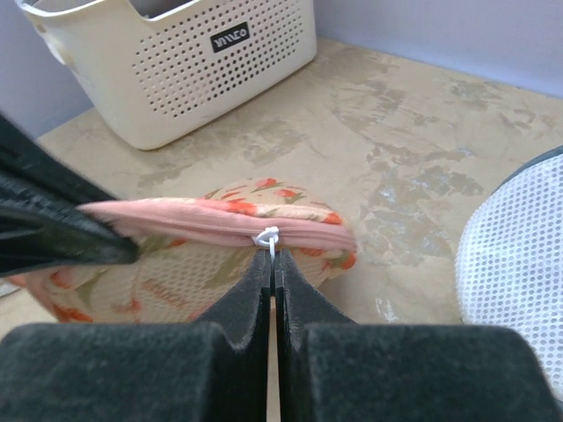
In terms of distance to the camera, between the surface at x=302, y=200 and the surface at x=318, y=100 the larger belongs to the surface at x=318, y=100.
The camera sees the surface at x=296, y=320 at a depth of 7.9 cm.
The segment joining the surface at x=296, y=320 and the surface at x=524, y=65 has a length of 53.8 cm.
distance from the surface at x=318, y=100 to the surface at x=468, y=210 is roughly 26.6 cm
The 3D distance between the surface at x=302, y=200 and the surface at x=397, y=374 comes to 13.0 cm.
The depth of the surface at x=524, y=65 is 47.5 cm.
